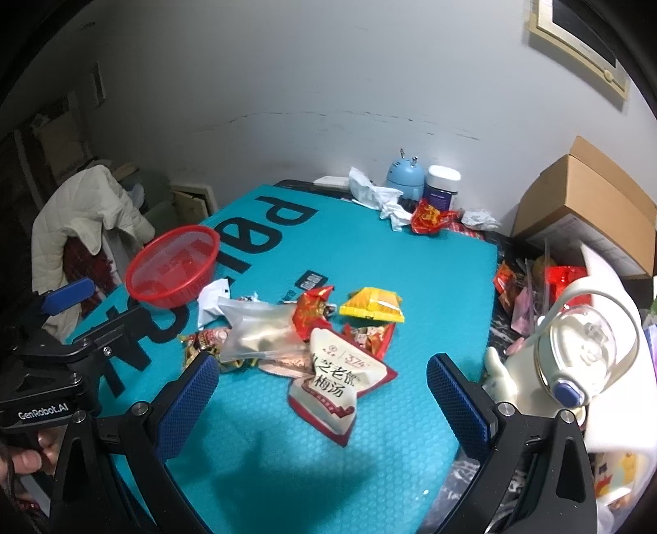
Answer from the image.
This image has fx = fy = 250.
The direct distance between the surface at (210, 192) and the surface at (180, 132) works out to 31.1 centimetres.
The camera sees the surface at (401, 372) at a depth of 25.7 centimetres.
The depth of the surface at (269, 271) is 39.3 centimetres.
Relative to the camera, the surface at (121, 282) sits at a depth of 66.7 centimetres.
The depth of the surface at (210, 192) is 94.7 centimetres.
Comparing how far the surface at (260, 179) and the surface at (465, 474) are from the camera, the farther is the surface at (260, 179).
